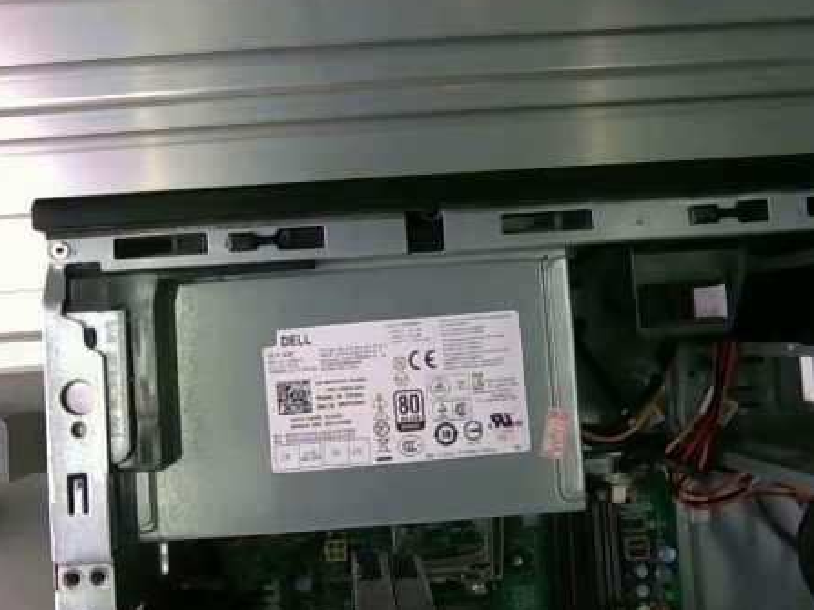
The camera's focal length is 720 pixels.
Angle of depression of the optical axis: 83°
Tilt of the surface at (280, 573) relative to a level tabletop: 7°
